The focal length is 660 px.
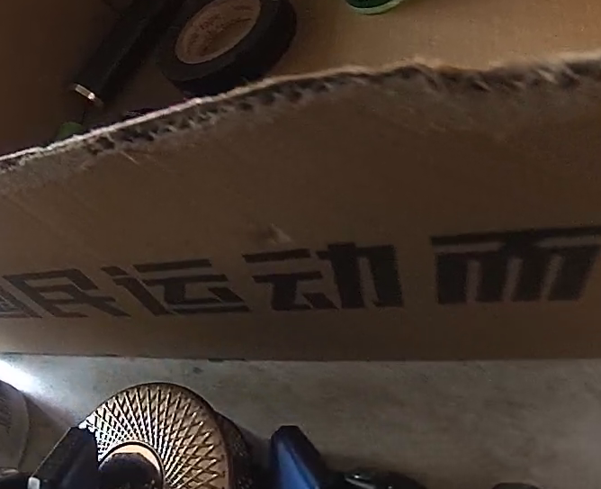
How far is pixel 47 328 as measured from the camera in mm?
220

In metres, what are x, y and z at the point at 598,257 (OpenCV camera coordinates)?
(0.055, 0.002, 0.115)

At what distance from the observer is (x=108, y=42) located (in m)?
0.336

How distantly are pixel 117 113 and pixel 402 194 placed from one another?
249 mm

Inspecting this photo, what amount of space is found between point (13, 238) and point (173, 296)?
0.043m

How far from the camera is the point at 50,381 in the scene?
0.255m

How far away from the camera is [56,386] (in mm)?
252

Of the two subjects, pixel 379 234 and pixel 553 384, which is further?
pixel 553 384

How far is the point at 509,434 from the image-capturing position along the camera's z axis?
0.165 metres

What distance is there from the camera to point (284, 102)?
93mm

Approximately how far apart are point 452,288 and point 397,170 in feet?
0.142

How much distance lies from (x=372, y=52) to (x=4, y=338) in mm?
186

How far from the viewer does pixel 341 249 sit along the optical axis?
131 millimetres

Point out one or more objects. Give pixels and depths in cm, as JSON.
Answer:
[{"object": "black tape roll", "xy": [232, 34], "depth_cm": 30.2}, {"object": "dark tube", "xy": [120, 47], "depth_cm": 33.2}, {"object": "cardboard box", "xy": [349, 205], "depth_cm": 11.5}]

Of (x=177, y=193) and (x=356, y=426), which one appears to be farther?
(x=356, y=426)

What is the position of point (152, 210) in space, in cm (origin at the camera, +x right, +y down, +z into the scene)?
(-2.8, -0.7, 12.8)

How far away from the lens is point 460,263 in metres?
0.127

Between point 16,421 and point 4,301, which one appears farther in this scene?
point 16,421
